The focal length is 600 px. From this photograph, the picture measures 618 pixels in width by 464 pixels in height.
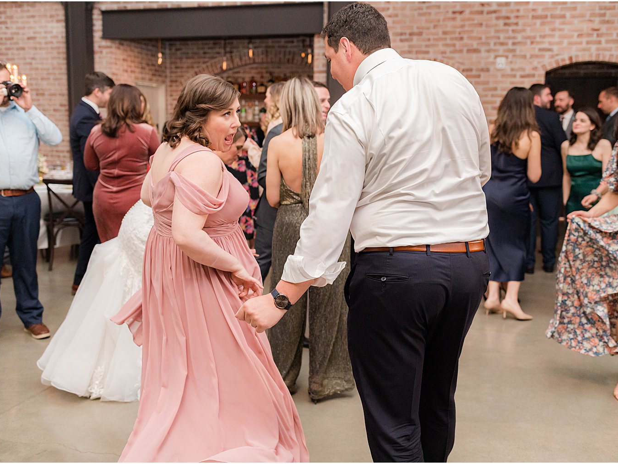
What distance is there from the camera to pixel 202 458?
211cm

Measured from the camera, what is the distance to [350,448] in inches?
106

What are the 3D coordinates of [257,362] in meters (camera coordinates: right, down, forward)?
(-0.19, 0.49, 2.23)

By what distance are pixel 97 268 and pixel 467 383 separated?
2.25 metres

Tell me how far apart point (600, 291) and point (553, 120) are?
126 inches

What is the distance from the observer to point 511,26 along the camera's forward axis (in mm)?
7563

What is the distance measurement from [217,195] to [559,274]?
7.57 feet

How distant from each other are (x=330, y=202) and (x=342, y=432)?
1570 millimetres

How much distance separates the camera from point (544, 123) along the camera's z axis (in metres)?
6.06

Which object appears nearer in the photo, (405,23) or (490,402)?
(490,402)

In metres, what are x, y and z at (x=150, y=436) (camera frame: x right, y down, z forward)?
(-0.56, 0.72, 2.12)

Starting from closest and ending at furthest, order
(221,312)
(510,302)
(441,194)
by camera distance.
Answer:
(441,194)
(221,312)
(510,302)

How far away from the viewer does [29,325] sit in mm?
4203

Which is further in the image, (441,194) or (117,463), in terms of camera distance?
(117,463)

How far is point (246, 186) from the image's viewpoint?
5.28 m

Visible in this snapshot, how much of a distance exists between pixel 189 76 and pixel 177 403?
9097mm

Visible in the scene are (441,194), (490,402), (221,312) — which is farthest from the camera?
(490,402)

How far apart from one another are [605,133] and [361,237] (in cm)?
510

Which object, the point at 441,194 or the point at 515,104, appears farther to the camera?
the point at 515,104

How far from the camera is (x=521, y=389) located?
344cm

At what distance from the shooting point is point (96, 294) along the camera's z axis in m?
3.40

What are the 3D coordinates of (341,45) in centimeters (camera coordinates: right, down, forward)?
(10, -57, 181)

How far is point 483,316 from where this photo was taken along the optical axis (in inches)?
195
